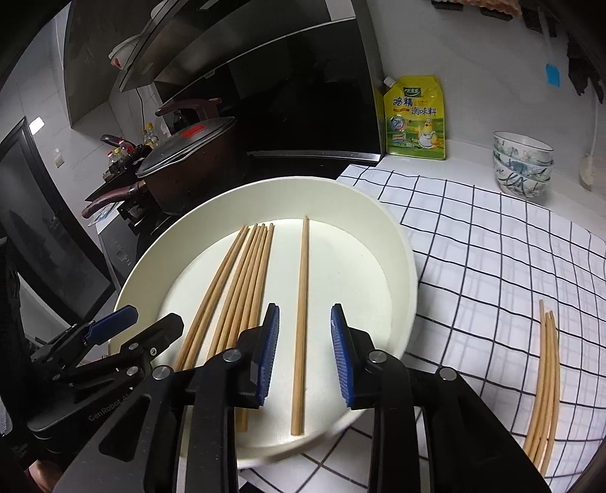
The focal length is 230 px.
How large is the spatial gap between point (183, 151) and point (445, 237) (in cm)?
35.3

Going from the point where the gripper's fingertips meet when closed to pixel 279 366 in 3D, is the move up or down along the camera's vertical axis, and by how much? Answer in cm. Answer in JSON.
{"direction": "down", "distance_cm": 5.1}

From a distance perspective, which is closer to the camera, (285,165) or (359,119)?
(359,119)

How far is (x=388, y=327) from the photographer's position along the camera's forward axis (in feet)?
0.57

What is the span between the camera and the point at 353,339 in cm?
9.3

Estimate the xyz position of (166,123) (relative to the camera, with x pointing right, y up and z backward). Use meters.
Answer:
(-0.596, 0.582, -0.751)

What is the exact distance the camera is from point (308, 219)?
11.25 inches

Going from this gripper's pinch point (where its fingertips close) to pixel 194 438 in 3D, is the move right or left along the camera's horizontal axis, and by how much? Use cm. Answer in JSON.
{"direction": "left", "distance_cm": 2.9}

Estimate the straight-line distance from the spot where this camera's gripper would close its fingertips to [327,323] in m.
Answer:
0.07

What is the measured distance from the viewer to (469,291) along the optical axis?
193 millimetres

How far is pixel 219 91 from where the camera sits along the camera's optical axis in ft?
1.63

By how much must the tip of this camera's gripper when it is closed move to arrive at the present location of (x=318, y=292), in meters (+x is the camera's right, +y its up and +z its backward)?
(0.012, 0.005, -0.084)

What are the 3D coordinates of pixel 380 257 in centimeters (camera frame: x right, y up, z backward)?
(7.1, 0.1, -21.0)

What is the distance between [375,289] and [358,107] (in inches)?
14.11

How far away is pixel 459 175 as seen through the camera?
0.33 metres

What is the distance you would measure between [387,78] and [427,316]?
1.432 ft

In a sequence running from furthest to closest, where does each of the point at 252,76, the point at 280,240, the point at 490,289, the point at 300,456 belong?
the point at 252,76 → the point at 280,240 → the point at 490,289 → the point at 300,456

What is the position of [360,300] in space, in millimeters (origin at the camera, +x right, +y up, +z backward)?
(49, -36, -197)

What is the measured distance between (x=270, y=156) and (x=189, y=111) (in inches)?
15.93

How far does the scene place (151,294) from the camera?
0.783 feet

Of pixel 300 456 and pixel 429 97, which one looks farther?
pixel 429 97

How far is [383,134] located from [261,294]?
39.3 cm

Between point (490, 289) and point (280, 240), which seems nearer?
point (490, 289)

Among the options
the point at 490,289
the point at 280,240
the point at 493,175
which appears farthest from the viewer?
the point at 493,175

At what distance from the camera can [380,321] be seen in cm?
17.8

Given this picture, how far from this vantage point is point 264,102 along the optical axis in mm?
467

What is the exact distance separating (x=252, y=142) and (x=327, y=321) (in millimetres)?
575
